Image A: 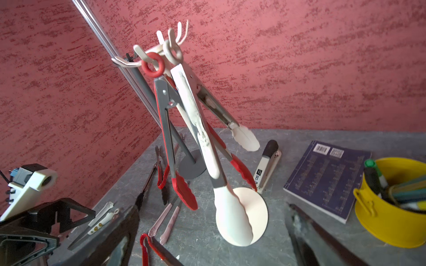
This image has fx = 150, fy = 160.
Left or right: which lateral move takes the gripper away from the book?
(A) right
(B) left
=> (B) left
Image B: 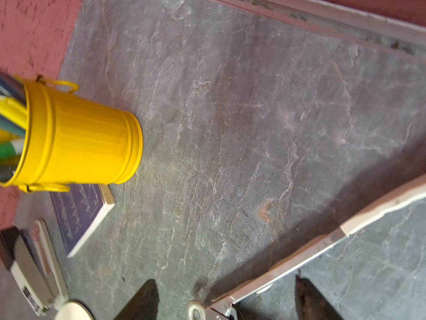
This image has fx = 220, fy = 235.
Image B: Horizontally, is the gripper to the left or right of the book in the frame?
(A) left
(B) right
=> (B) right
